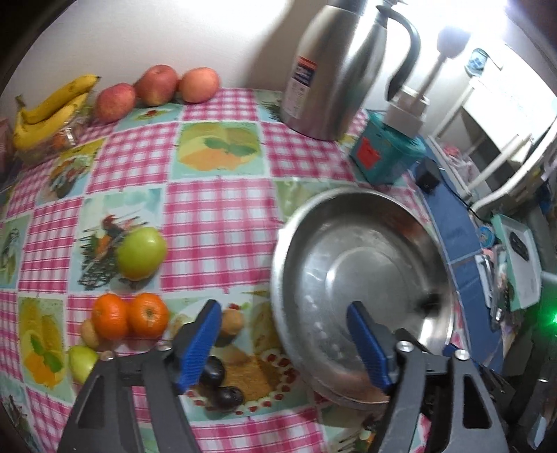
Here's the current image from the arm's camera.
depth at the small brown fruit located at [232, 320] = 16 centimetres
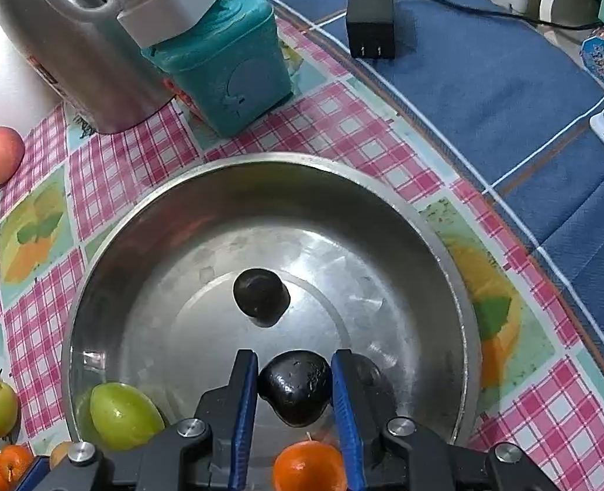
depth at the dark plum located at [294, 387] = 11 centimetres
